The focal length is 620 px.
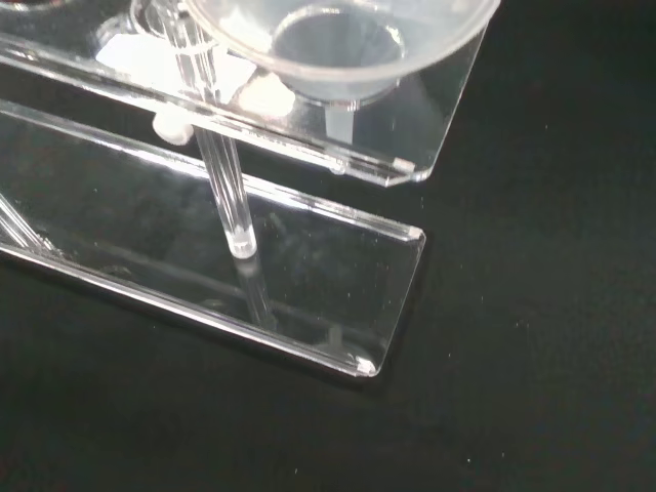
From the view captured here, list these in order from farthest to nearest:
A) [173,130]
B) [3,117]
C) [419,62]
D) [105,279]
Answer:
[3,117] > [105,279] > [173,130] > [419,62]

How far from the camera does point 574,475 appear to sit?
12.21 inches

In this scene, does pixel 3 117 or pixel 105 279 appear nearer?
pixel 105 279

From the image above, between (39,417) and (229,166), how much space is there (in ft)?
0.54

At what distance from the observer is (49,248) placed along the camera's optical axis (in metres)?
0.37

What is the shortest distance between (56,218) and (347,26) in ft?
0.81

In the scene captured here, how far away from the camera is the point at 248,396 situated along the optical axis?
0.33m

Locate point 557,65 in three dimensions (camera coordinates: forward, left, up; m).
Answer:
(0.444, -0.159, 0.128)

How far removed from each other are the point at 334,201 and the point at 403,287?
0.07 meters

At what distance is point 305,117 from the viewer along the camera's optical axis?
19.4 cm

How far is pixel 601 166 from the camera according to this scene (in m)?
0.40

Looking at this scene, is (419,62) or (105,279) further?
(105,279)

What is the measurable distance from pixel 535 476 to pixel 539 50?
0.29 meters

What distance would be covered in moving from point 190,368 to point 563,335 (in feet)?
0.67

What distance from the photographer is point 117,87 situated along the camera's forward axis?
204 millimetres

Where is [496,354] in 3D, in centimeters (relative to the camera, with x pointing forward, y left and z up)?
(34.0, -8.9, -5.8)

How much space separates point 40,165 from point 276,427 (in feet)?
0.74

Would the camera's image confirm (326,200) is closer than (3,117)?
Yes

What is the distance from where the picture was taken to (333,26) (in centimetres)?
20.9

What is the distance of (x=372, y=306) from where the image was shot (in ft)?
1.15

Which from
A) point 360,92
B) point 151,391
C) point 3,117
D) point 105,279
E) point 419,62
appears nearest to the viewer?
point 419,62

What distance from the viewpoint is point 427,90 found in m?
0.20

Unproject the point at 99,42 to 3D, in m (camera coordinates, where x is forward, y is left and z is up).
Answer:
(0.210, 0.077, 0.068)
